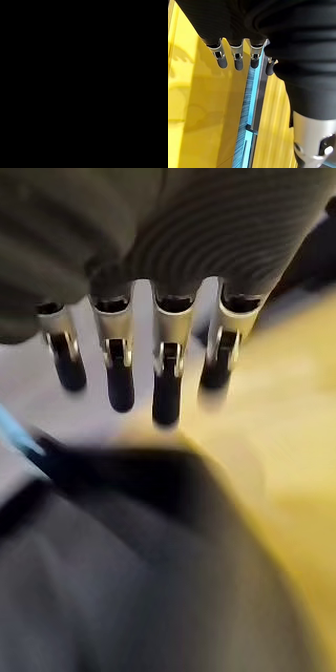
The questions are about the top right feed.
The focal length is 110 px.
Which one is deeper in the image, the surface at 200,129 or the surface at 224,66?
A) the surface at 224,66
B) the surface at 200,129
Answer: B
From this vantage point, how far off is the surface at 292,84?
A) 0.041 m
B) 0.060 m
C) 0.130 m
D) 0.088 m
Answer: B
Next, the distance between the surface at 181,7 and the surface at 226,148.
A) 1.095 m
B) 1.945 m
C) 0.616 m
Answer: C
